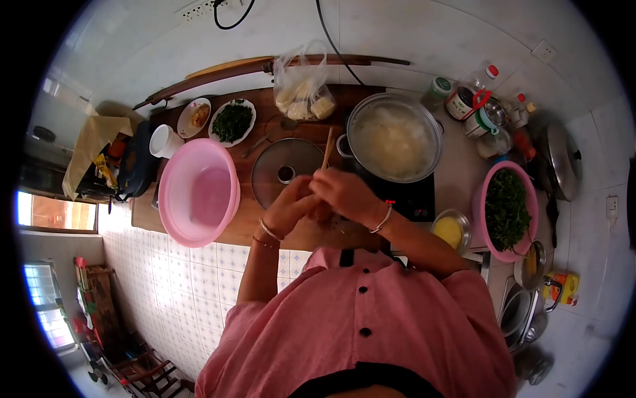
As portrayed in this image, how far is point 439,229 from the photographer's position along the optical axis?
618 mm

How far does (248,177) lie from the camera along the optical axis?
64.1cm

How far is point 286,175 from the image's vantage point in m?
0.59

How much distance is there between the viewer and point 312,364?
162mm

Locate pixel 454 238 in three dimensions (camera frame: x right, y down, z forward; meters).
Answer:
(0.416, 0.119, 0.598)

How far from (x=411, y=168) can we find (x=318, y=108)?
352 mm

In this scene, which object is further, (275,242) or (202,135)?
(202,135)

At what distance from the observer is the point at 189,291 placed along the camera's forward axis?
141.0 cm

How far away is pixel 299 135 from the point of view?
0.66 meters

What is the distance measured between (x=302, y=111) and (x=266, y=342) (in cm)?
62.2

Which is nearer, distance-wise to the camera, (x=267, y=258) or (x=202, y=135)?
(x=267, y=258)

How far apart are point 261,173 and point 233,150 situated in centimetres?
15.4

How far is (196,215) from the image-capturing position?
2.051 ft

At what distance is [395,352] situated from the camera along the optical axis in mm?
156

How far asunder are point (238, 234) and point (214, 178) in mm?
221

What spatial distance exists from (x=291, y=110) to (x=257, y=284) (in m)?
0.54

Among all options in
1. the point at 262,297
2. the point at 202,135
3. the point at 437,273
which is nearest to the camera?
the point at 437,273

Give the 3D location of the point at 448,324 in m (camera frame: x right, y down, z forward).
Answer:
(0.138, 0.144, 0.182)

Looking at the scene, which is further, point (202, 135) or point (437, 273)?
point (202, 135)

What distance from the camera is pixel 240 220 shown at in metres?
0.62

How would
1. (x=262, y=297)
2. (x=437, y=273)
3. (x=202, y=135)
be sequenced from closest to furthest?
1. (x=437, y=273)
2. (x=262, y=297)
3. (x=202, y=135)

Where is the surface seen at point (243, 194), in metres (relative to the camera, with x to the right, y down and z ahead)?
(-0.296, -0.032, 0.635)

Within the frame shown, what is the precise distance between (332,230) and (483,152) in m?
0.65
